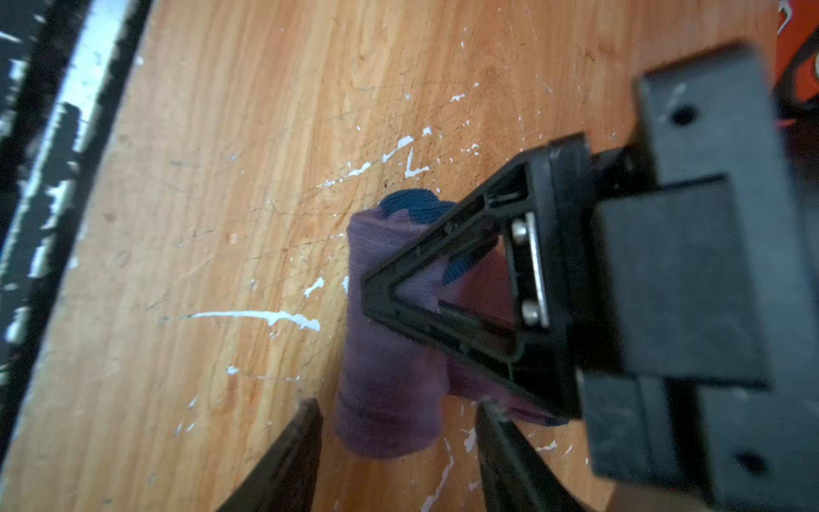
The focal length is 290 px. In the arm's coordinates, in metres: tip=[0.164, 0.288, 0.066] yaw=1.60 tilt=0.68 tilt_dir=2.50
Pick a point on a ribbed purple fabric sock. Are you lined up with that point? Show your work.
Ribbed purple fabric sock: pixel (399, 376)
Going straight down, the gripper lands at: (372, 386)
Offset right in the image ≈ 0.010 m
Offset up in the image ≈ 0.004 m
Image right, in the arm's axes = (cos(yaw), sin(yaw)) = (cos(1.60), sin(1.60)) = (-0.029, 1.000)
Image up, in the arm's axes = (-sin(yaw), cos(yaw)) = (-1.000, -0.029)
Move = offset right × image right + offset up × image up = 0.010 × (-0.029, 1.000) + 0.004 × (-1.000, -0.029) = (-0.004, 0.010) m
Goal = tip + move = (0.164, 0.288) + (-0.004, 0.010) = (0.160, 0.298) m
Distance to move = √((-0.004)² + 0.010²) = 0.011 m
Lined up (within 0.02 m)? 0.011 < 0.02, so yes
